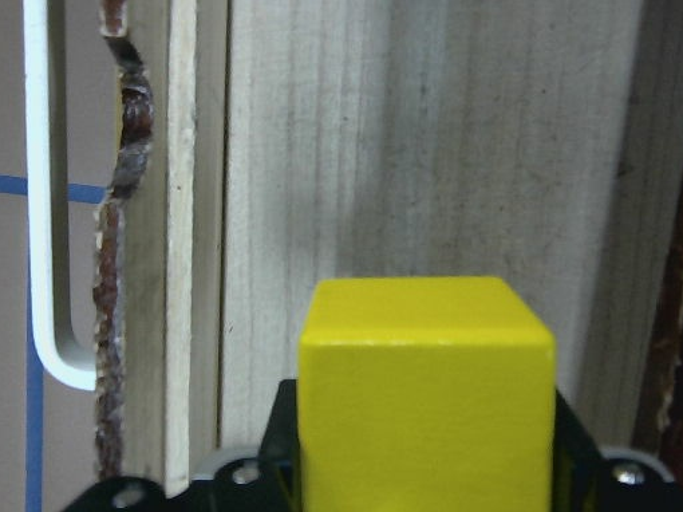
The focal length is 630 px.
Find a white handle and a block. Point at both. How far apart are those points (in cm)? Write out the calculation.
White handle: pixel (67, 361), depth ≈ 20.9 cm
Block: pixel (427, 373), depth ≈ 12.3 cm
Difference in the image plane ≈ 11.3 cm
Depth difference = 20.9 − 12.3 = 8.6 cm
Total distance = √(difference in the image plane² + depth difference²) = √(11.3² + 8.6²) = 14.2 cm
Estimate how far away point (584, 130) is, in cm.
22.5
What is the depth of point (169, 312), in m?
0.200
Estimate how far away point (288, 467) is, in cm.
11.4
